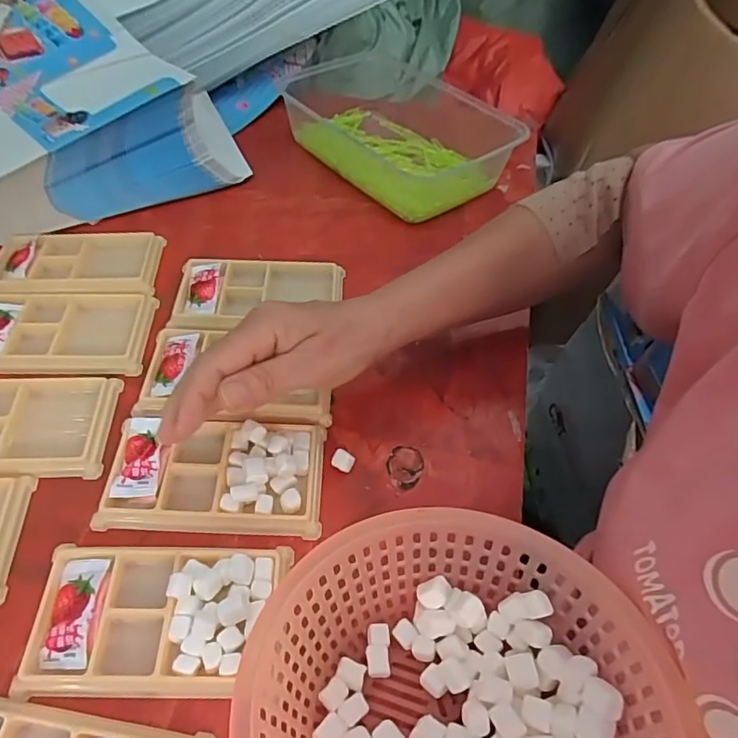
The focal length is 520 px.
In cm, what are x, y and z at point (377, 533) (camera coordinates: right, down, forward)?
(0.3, 8.3, 25.0)

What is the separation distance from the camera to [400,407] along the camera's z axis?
370mm

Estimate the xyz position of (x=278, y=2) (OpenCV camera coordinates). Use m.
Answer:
(-0.104, -0.396, 0.610)

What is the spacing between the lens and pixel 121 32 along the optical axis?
54.2 cm

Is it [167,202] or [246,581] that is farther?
[167,202]

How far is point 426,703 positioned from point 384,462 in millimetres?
145

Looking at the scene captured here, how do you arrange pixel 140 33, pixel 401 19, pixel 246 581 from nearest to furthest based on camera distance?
pixel 246 581
pixel 140 33
pixel 401 19

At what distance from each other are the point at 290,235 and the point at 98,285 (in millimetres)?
173

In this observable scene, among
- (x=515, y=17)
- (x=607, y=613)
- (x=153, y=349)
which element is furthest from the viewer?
(x=515, y=17)

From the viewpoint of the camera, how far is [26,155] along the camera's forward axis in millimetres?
433

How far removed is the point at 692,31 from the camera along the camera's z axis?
814 mm

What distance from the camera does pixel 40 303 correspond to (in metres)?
0.404

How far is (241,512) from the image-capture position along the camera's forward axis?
299 mm

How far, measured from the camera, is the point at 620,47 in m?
0.928

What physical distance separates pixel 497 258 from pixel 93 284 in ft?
1.025

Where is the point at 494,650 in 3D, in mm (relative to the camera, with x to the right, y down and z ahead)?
(62, 142, 250)

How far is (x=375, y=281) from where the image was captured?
45.7 centimetres

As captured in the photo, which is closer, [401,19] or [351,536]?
[351,536]

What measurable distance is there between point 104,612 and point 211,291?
0.825 ft

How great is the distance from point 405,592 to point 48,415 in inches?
10.65

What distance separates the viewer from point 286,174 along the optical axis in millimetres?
548

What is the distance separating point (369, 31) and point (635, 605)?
0.758 meters

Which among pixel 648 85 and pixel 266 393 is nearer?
pixel 266 393
